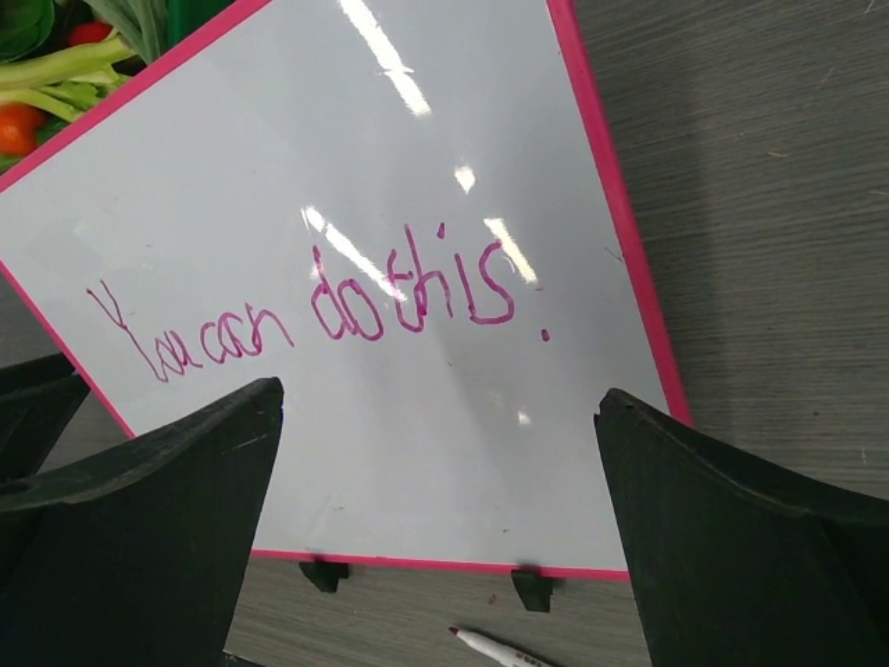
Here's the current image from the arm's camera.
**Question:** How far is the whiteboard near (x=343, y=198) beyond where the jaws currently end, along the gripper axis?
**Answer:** 9.2 cm

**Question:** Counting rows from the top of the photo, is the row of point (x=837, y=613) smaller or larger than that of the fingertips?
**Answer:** Larger

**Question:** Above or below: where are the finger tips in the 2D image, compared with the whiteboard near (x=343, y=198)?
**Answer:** Below

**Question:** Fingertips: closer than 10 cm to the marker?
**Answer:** No

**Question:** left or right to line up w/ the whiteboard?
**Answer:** Left

